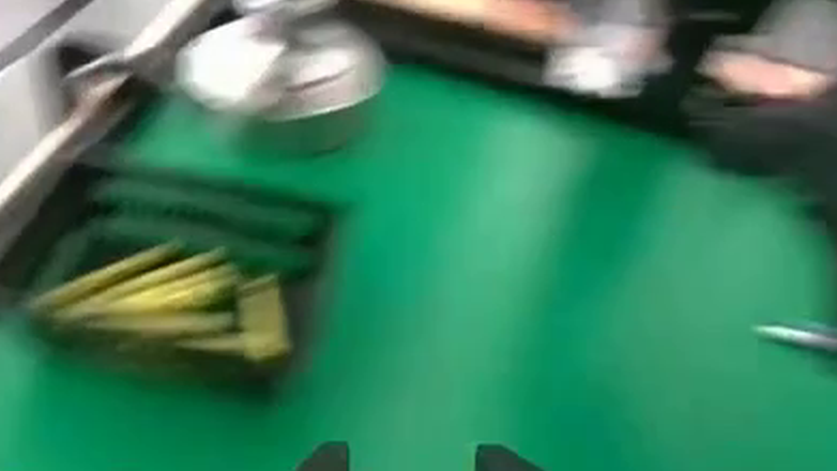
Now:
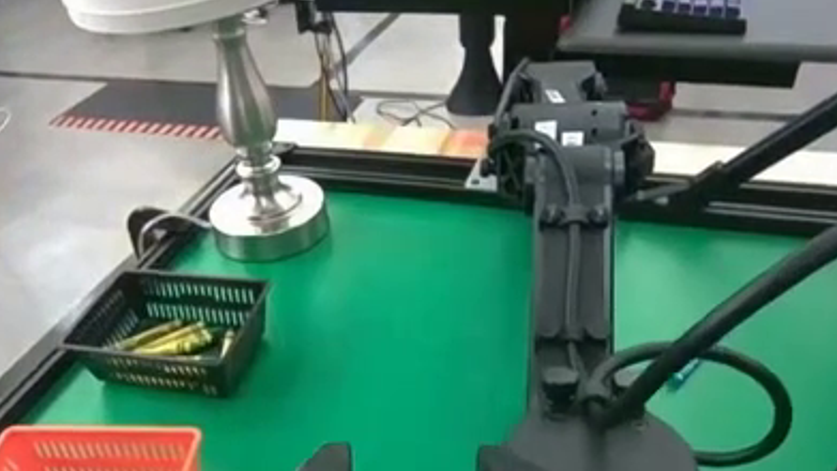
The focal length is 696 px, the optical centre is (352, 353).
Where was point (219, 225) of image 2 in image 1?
[200, 89]
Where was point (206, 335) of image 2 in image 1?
[220, 281]
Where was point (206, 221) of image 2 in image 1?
[172, 77]
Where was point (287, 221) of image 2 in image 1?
[326, 97]
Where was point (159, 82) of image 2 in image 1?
out of view
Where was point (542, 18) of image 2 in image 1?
out of view
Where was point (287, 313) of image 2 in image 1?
[336, 253]
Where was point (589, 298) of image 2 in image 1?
moved
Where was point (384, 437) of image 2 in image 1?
out of view
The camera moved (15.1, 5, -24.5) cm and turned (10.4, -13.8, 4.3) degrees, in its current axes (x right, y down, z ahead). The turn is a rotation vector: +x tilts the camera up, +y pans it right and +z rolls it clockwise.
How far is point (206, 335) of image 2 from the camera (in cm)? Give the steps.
Match in image 1: (220, 281)
Lens distortion: small
Without the rotation = (220, 281) rotated by (-10.4, 13.8, -4.3) degrees = (389, 412)
Shift in x = 389 - 206 = 183 px
Pixels from centre = 389 - 352 = 37 px
Depth = (focal length × move right - pixels from centre × move ahead) / shift = (696 × 15.1 - 37 × (-24.5)) / 183 = (10509.6 - (-906.5)) / 183 = 11416.1 / 183 = 62.4 cm
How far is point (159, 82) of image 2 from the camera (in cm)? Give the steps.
Match in image 1: out of view, so can't triangulate
Depth by eye ≈ 352.0 cm
